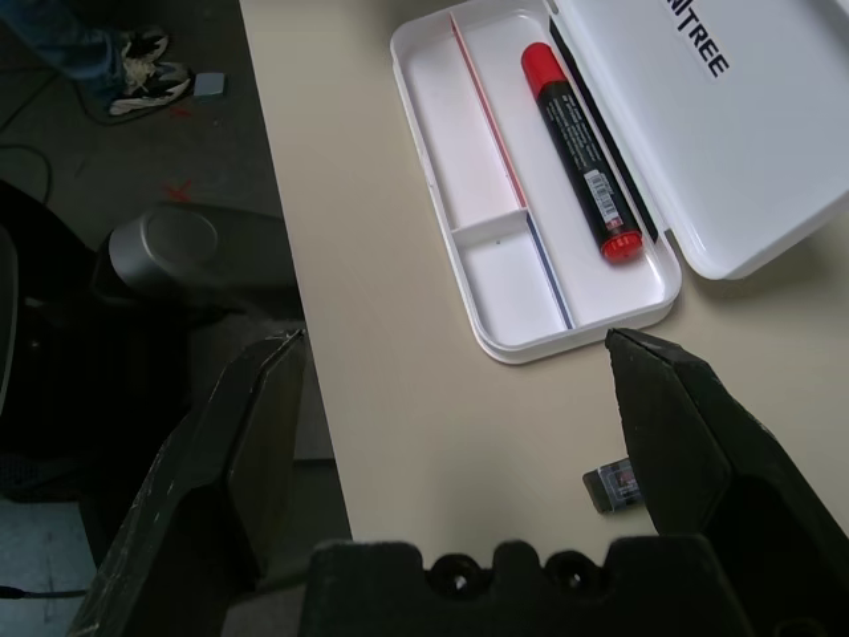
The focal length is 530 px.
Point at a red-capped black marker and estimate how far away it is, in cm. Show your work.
Pixel: (608, 215)
Edges: (562, 160), (598, 143)
Size in pixels = sqrt((598 - 562)^2 + (160 - 143)^2) = 40 px
Real size: about 1.7 cm
Distance = focal length * real size / size in pixels = 530 * 1.7 / 40 = 22.5 cm
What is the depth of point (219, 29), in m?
1.546
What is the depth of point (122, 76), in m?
1.441
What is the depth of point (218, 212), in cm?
45.9
